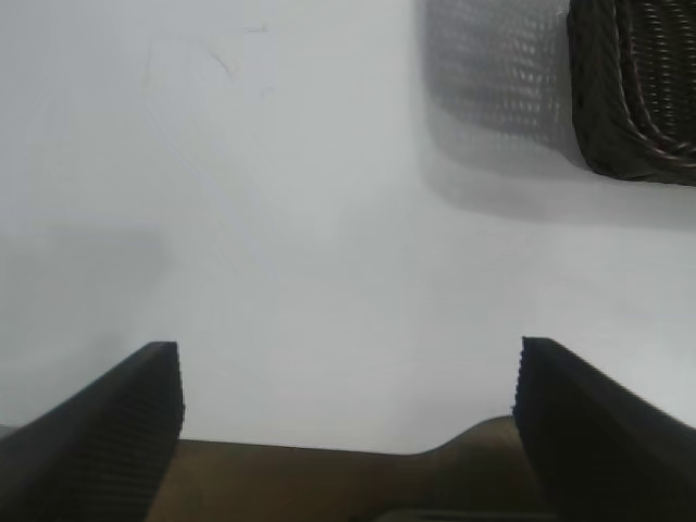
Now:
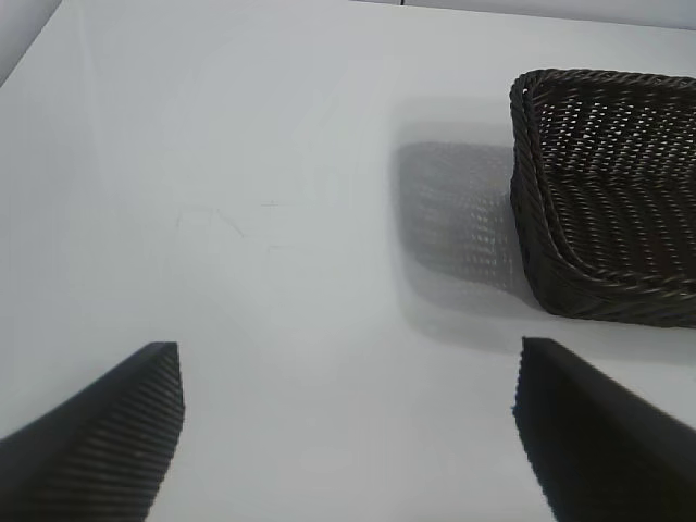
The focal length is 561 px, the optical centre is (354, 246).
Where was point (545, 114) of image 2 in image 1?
out of view
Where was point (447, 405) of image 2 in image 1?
[467, 282]
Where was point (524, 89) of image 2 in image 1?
out of view
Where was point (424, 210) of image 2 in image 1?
[456, 36]
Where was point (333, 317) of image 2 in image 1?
[341, 177]
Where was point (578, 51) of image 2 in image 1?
out of view
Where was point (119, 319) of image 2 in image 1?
[90, 177]
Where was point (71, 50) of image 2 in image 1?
out of view
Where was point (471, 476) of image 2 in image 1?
[487, 360]
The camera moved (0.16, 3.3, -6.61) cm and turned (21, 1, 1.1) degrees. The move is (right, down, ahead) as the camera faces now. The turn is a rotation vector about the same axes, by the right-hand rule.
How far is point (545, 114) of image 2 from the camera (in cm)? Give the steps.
In image 1: out of view, so can't triangulate
Depth by eye: about 44.6 cm
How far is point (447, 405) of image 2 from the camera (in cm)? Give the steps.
In image 1: (467, 282)
Lens distortion: small
Corrected for the turn = (467, 282) rotated by (-21, -1, -1.1) degrees = (470, 501)
Shift in y = 501 - 405 = 96 px
Pixels from centre = 501 - 246 = 255 px
Depth = (focal length * move down - pixels from centre * move ahead) / shift = (561 * 3.3 - 255 * (-6.61)) / 96 = (1851.3 - (-1685.55)) / 96 = 3536.85 / 96 = 36.8 cm
